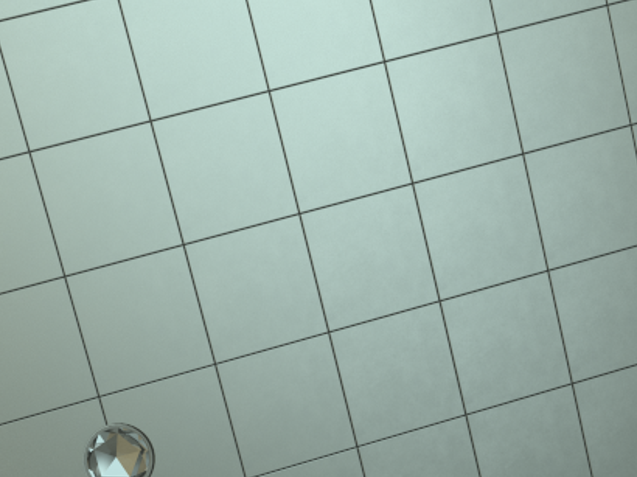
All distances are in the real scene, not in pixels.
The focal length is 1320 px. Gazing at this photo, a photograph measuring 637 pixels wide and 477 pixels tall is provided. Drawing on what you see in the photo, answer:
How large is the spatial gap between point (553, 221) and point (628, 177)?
246 millimetres

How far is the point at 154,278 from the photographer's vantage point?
138 inches

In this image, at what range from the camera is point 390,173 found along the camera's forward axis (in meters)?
3.68

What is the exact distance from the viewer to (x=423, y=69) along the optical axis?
12.2 ft

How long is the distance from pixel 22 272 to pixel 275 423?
779 millimetres

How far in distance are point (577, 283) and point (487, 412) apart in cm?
44

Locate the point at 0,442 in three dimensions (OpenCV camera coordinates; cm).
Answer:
(-83, 52, 337)

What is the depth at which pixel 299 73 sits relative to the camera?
3632 mm

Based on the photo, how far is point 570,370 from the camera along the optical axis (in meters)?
3.77

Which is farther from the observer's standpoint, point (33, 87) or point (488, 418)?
point (488, 418)

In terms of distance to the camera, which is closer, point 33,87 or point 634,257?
point 33,87

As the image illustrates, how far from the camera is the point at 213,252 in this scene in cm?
355

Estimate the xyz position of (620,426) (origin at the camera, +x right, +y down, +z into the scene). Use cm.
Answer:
(86, 54, 380)

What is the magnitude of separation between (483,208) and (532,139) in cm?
23

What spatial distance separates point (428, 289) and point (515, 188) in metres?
0.36

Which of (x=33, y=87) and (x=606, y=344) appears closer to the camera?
(x=33, y=87)

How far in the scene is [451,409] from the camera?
3.68 metres

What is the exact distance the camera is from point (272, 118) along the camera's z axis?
3.61 m

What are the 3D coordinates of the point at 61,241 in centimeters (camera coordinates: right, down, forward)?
(-66, 1, 345)

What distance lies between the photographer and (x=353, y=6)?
12.1 ft

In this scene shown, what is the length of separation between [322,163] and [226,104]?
0.30 metres
